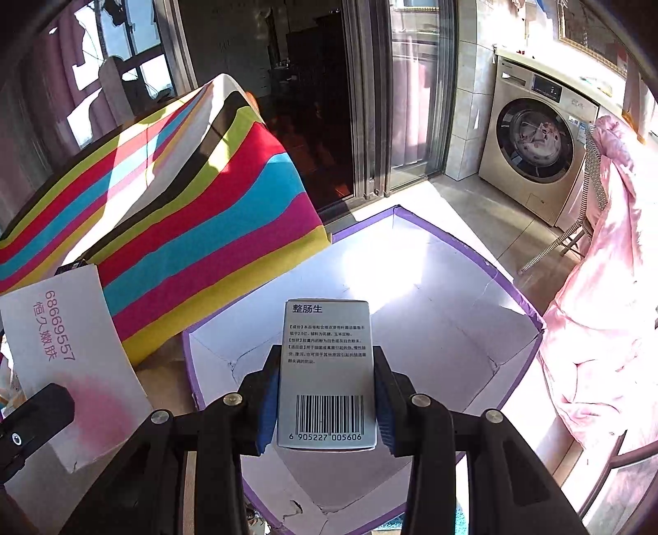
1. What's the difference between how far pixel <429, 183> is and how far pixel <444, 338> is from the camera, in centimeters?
About 96.0 cm
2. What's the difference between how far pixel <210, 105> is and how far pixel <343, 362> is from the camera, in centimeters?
About 20.5 cm
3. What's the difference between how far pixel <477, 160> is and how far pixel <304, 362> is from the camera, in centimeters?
About 112.8 cm
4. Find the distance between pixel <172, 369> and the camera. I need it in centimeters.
About 20.4 cm
